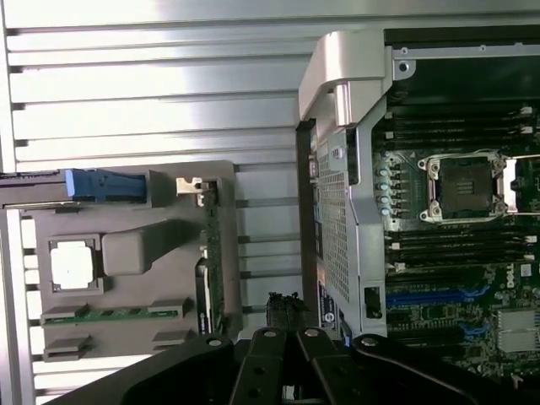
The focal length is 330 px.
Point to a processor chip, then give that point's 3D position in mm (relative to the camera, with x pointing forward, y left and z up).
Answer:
(72,265), at (345, 207, -62)

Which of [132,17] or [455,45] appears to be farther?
[132,17]

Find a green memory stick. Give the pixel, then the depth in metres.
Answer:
(114, 314), 0.347 metres

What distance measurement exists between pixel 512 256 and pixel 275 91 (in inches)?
12.26

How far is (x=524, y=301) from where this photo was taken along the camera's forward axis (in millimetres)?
364

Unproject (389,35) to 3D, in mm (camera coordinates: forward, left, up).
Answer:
(200, -73, 104)

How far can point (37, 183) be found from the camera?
8.25 inches

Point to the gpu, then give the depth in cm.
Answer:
(211, 270), 29.3 cm

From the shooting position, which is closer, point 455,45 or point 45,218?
point 455,45

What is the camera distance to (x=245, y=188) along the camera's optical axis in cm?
37.1

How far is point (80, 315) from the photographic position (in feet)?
1.132

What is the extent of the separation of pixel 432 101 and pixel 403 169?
74 mm

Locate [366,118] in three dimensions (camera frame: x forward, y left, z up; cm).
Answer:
(21.6, -6.3, 5.7)

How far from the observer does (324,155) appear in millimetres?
289

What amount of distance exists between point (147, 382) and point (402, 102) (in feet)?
1.140

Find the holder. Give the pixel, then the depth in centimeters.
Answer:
(135, 252), 22.3 centimeters

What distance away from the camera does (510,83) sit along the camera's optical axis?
11.08 inches

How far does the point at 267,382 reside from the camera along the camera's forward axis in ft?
0.256

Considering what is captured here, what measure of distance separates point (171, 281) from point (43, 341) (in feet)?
0.526

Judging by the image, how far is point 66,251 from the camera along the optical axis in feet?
1.131

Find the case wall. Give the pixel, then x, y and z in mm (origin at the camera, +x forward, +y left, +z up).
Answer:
[337, 170], at (219, -45, 24)
